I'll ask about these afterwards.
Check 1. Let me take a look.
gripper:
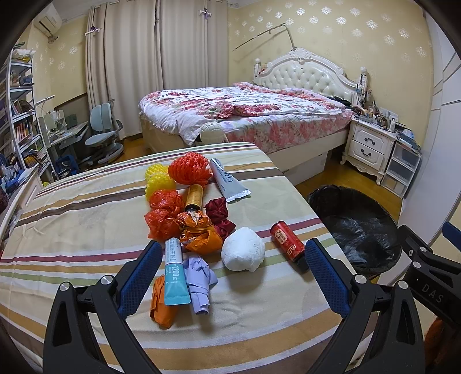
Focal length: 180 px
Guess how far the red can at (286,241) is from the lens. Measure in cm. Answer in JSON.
{"estimate_cm": 19.4}

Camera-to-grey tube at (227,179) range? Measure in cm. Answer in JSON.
{"estimate_cm": 29.3}

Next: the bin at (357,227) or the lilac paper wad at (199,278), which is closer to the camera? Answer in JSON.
{"estimate": "lilac paper wad"}

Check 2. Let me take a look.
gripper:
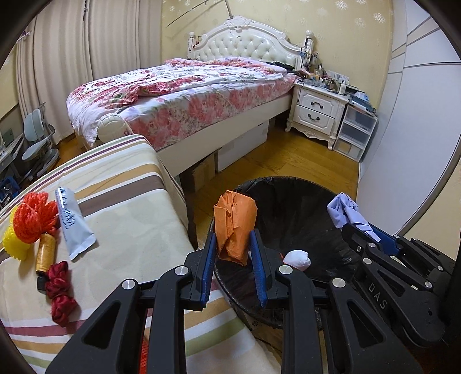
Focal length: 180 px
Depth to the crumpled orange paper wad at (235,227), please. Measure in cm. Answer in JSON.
{"estimate_cm": 11.8}

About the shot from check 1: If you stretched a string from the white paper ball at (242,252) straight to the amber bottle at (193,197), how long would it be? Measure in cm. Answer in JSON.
{"estimate_cm": 12.6}

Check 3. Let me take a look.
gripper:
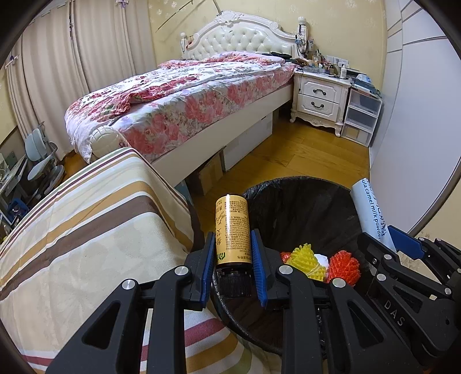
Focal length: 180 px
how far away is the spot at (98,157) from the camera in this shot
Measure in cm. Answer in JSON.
{"estimate_cm": 42.3}

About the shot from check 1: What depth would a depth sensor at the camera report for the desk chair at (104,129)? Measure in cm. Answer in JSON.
{"estimate_cm": 185.4}

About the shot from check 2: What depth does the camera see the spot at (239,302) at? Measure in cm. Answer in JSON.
{"estimate_cm": 17.1}

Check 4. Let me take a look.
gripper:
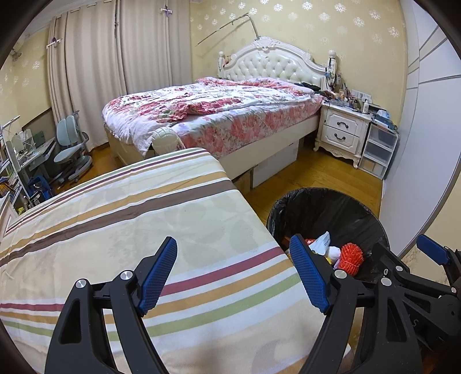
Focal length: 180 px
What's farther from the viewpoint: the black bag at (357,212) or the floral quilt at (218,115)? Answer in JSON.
{"estimate": "floral quilt"}

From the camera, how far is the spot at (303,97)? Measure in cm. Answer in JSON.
{"estimate_cm": 124.9}

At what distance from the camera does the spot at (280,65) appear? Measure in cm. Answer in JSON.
{"estimate_cm": 177.0}

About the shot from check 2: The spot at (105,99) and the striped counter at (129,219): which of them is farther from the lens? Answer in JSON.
{"estimate": "spot at (105,99)"}

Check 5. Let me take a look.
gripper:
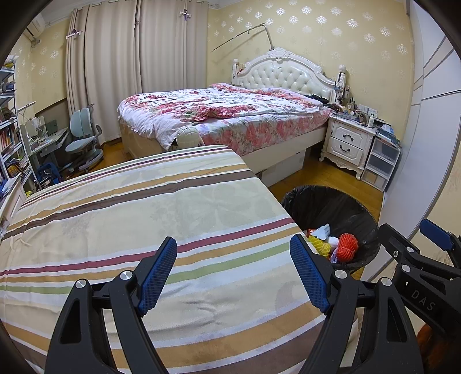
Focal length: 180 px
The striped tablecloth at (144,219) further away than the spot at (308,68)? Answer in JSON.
{"estimate": false}

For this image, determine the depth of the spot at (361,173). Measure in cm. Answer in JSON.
{"estimate_cm": 150.1}

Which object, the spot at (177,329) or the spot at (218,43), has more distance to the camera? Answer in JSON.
{"estimate": "spot at (218,43)"}

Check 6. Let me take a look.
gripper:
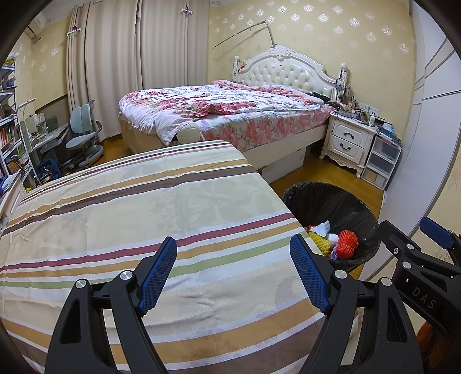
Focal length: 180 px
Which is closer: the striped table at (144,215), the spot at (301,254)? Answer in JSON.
{"estimate": "spot at (301,254)"}

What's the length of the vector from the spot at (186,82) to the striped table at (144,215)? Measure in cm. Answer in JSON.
{"estimate_cm": 317.6}

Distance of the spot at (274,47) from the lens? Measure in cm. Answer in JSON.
{"estimate_cm": 183.3}

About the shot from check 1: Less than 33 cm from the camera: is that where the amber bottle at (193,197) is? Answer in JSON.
{"estimate": true}

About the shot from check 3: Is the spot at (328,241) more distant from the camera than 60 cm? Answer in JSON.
{"estimate": false}

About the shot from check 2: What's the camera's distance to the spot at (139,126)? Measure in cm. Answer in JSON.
{"estimate_cm": 51.3}

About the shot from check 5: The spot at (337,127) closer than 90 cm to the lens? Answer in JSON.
{"estimate": false}

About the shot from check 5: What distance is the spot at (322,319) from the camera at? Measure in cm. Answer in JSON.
{"estimate_cm": 13.9}

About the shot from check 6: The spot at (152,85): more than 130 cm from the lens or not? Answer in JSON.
{"estimate": true}

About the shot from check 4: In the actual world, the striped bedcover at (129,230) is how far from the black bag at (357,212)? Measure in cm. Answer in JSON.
{"estimate_cm": 46.6}

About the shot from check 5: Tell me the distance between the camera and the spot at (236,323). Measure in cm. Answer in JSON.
{"estimate_cm": 14.3}

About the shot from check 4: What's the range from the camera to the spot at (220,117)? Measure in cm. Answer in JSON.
{"estimate_cm": 72.8}

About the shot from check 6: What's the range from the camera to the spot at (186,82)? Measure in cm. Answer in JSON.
{"estimate_cm": 260.3}

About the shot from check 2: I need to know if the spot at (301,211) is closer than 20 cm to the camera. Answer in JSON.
{"estimate": false}

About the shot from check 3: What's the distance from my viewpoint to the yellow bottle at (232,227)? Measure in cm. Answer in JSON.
{"estimate_cm": 11.0}

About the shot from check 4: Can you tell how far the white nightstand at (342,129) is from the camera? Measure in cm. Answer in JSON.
{"estimate_cm": 140.8}

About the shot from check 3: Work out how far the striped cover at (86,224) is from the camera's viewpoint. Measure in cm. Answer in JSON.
{"estimate_cm": 15.8}

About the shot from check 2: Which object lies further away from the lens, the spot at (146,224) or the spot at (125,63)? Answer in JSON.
{"estimate": "spot at (125,63)"}

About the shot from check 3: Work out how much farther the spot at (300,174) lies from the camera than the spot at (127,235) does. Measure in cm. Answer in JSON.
{"estimate_cm": 95.6}

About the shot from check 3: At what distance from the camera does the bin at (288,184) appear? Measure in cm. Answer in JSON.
{"estimate_cm": 28.5}

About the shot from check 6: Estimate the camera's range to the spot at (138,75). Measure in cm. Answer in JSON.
{"estimate_cm": 198.0}

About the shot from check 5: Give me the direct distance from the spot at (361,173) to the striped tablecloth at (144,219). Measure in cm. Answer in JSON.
{"estimate_cm": 197.1}

